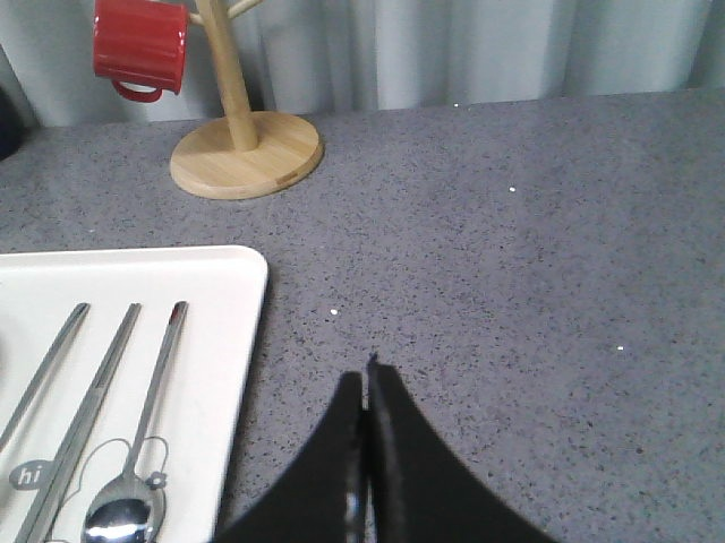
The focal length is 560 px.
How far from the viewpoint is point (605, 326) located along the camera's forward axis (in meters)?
0.373

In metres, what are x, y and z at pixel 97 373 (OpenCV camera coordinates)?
(-0.170, 0.075, 0.366)

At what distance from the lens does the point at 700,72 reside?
60.0 centimetres

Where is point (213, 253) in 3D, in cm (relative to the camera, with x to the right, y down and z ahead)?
(-11.4, -0.4, 43.8)

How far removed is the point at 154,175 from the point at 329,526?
53.0cm

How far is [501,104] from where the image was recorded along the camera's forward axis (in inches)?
23.88

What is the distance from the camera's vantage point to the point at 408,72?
0.589 meters

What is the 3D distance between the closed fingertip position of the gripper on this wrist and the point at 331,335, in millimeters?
267

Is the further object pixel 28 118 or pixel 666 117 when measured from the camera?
pixel 28 118

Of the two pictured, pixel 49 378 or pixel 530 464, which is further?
pixel 49 378

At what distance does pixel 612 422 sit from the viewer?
321 mm

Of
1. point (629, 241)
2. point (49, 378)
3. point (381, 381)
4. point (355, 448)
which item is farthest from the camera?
point (629, 241)

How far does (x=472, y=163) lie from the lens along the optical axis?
52.7 centimetres

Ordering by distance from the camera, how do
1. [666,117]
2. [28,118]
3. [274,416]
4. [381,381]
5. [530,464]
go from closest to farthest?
[381,381]
[530,464]
[274,416]
[666,117]
[28,118]

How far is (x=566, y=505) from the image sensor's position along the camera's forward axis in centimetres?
28.8

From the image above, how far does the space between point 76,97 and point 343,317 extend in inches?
17.58

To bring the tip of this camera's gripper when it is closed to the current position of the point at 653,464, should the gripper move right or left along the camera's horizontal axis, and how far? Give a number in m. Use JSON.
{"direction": "right", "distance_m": 0.155}

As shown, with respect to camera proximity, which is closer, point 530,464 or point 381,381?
point 381,381

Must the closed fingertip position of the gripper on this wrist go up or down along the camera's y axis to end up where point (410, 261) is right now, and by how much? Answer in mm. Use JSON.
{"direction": "up", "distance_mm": 29}

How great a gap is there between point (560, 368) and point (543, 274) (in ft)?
0.278

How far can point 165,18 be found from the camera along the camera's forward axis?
433mm

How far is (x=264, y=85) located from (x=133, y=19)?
0.646ft

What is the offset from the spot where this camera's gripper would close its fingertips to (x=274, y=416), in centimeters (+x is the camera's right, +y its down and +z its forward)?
(-5.4, 6.4, 22.1)

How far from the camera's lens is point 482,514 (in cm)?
6.6

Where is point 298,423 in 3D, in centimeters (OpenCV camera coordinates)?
(-3.6, 9.9, 33.3)

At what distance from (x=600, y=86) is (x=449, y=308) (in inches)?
14.41

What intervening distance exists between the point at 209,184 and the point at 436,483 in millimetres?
468
